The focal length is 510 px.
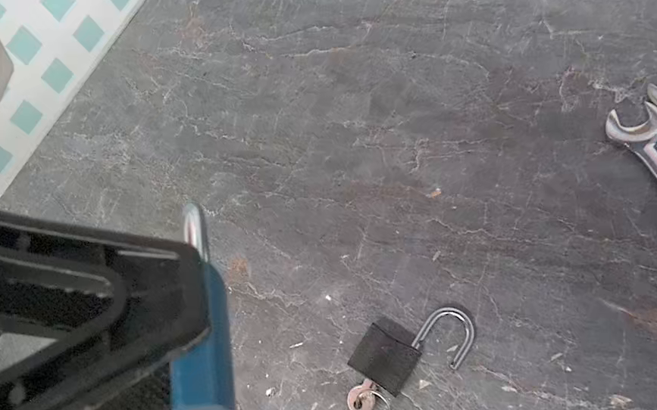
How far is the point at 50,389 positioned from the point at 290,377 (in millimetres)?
259

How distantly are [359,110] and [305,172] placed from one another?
2.24 inches

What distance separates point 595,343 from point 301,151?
0.711 feet

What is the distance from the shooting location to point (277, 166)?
1.287 ft

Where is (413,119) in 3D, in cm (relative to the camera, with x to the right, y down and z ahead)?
(5.3, -5.2, 37.0)

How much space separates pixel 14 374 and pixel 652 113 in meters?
0.333

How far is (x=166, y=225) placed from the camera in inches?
15.97

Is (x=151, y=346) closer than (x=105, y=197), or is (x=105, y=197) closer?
(x=151, y=346)

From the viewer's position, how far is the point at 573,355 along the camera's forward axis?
278 millimetres

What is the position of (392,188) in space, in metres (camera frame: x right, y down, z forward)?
(0.038, -0.008, 0.353)

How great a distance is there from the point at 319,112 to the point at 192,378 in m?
0.334

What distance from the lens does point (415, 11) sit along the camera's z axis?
1.343 ft

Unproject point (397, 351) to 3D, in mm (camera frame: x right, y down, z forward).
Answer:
(37, 78, 292)

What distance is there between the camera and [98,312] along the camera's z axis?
8.9cm

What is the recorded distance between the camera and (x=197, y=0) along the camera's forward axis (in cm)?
51.3

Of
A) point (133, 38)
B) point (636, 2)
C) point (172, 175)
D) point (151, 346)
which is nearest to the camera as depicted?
point (151, 346)

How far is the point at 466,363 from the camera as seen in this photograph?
11.46 inches

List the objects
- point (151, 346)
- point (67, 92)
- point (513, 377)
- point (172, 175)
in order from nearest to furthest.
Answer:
1. point (151, 346)
2. point (513, 377)
3. point (172, 175)
4. point (67, 92)

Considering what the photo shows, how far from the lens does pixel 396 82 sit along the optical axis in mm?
388

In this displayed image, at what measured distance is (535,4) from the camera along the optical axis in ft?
1.236

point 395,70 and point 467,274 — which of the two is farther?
point 395,70

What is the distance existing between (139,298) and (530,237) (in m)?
0.270

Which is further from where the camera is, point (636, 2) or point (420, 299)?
point (636, 2)
